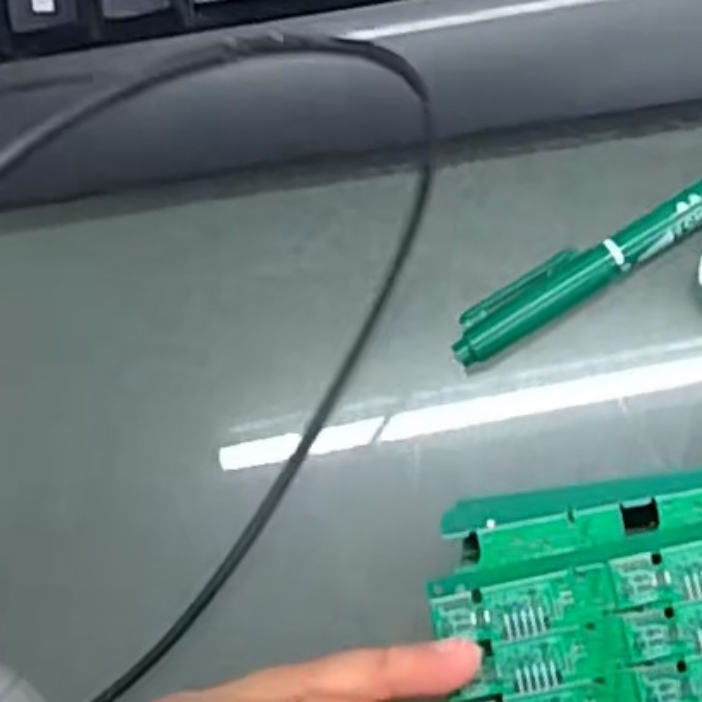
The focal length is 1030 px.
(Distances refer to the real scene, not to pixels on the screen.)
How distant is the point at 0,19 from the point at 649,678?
0.24 metres

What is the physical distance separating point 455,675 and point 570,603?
1.27 inches

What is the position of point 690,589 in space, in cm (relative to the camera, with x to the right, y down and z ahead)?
(7.9, 5.6, 22.8)

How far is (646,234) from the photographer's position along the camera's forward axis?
10.99 inches

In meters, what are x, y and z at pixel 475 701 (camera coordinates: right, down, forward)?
(0.029, 0.082, 0.230)

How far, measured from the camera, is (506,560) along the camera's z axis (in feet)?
0.78

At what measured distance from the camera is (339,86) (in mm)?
300

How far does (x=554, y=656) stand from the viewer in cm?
23.0

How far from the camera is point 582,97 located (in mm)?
294

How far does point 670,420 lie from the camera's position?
280 millimetres

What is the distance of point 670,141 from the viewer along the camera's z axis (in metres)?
0.29

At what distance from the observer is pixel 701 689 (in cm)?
22.1

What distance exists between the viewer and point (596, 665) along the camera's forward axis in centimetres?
22.8

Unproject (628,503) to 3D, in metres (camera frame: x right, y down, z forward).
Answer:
(0.066, 0.036, 0.237)
